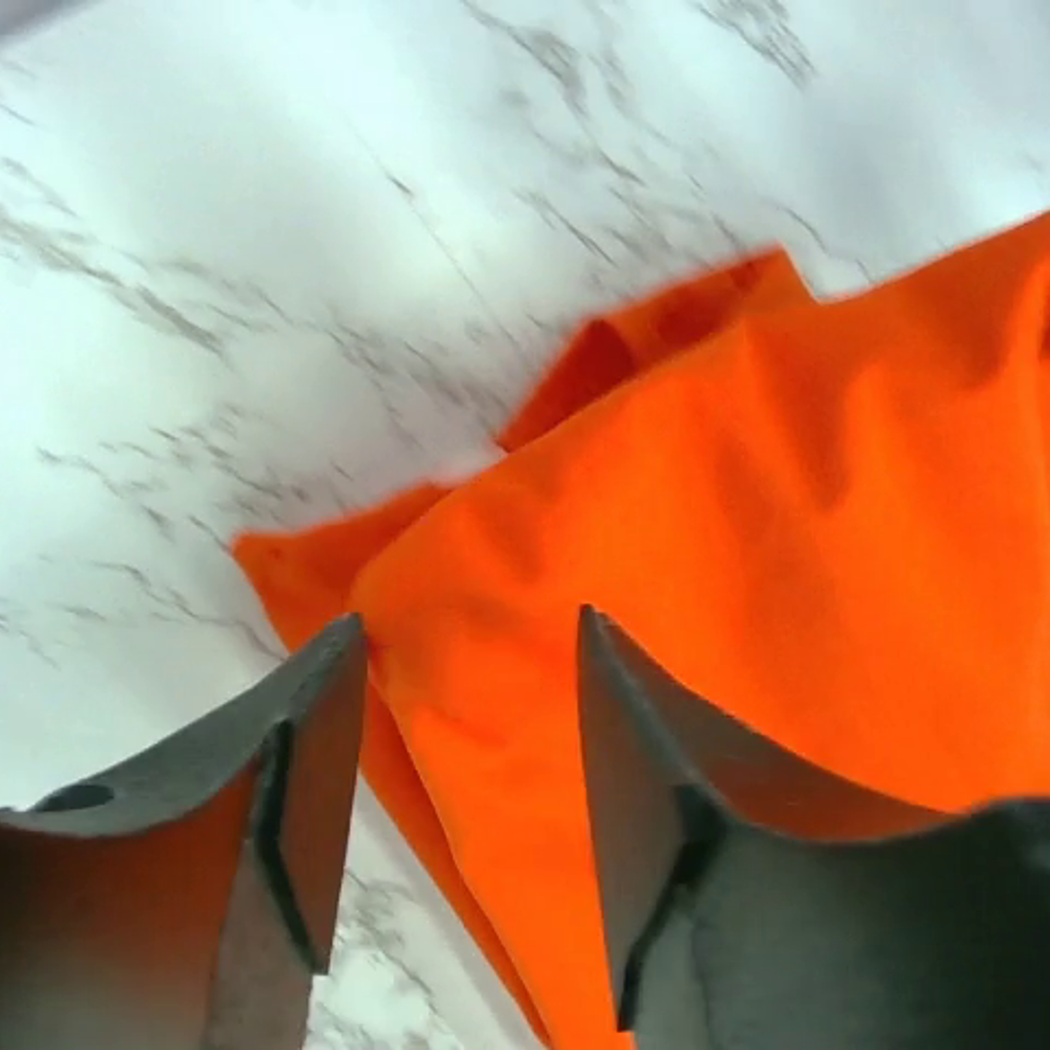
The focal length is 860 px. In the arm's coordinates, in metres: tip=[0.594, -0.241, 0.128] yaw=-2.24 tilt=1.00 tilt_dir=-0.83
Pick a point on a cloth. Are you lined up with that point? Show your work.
Cloth: at (841, 508)
Spot straight below the gripper: (447, 633)
Gap right in the image ≈ 0.086 m
Gap up in the image ≈ 0.026 m
Image right, in the arm's axes = (cos(yaw), sin(yaw)) = (cos(-2.24), sin(-2.24)) = (-0.620, -0.784)
Image up, in the arm's axes = (-sin(yaw), cos(yaw)) = (0.784, -0.620)
Move = gap right × image right + gap up × image up = 0.086 × (-0.620, -0.784) + 0.026 × (0.784, -0.620) = (-0.033, -0.084) m
Target = tip + move = (0.594, -0.241) + (-0.033, -0.084) = (0.561, -0.325) m
Distance to move = √((-0.033)² + (-0.084)²) = 0.090 m
Lined up (within 0.02 m)? 0.090 ≥ 0.02, so no
